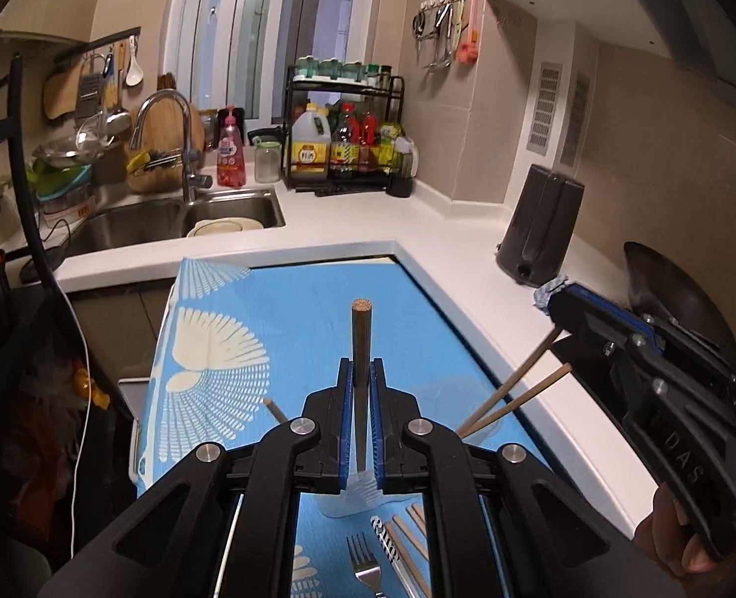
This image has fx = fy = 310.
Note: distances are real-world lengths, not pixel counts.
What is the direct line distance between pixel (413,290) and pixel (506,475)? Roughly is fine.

56 cm

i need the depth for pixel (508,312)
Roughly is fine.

50 cm

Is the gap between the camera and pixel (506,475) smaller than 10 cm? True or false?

True

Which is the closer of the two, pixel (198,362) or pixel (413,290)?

Pixel (198,362)

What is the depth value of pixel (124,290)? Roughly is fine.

50 cm

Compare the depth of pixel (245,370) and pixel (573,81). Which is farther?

Pixel (573,81)

